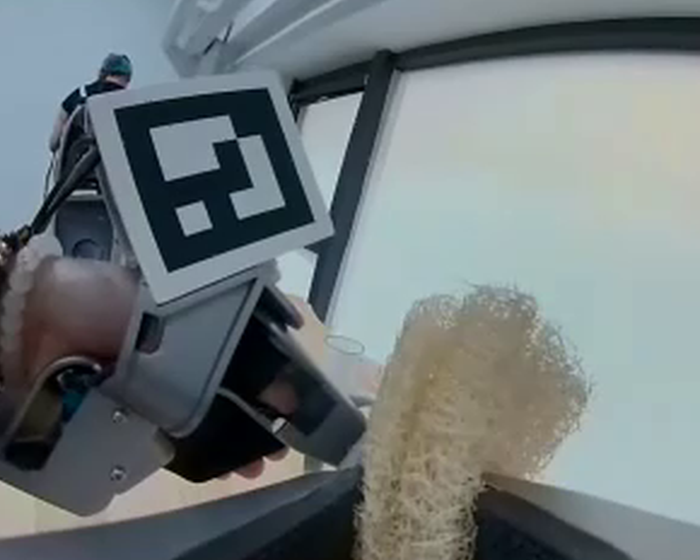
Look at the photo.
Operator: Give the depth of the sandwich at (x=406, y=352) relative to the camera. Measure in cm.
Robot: Not visible.
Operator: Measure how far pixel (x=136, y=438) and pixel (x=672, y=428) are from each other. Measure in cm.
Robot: About 93.8 cm.
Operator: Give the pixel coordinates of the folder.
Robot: Can't see any folder.
